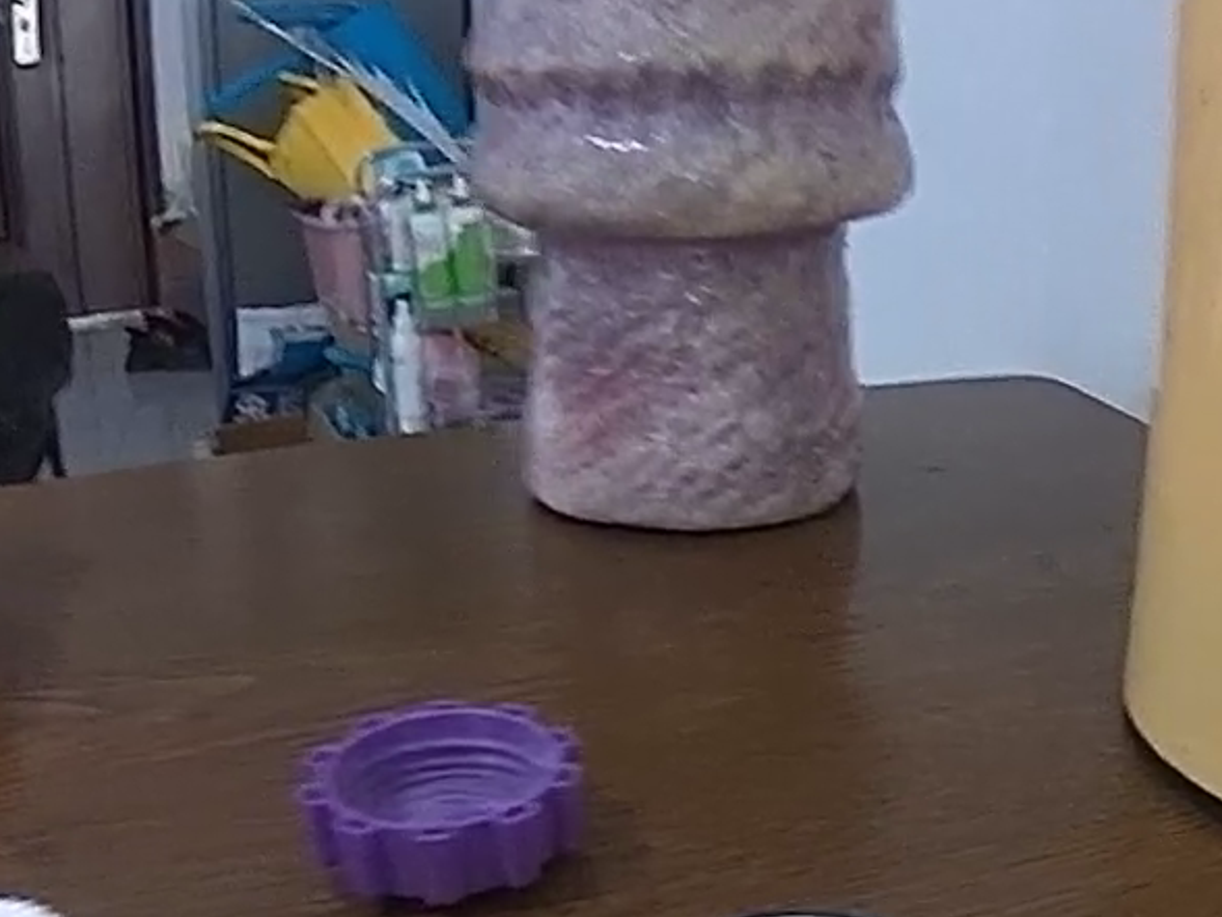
If a robot that mixes up left and right were told to grab the one on the right in this view, which of the purple cap at (445,772) or the vase would it grab? the purple cap
Between the purple cap at (445,772) and the vase, which would max() with key set to pixel x return, the vase or the purple cap at (445,772)? the vase
Sorting by position in the frame with the highest in the image listed first, which of the vase or the purple cap at (445,772) comes first? the vase
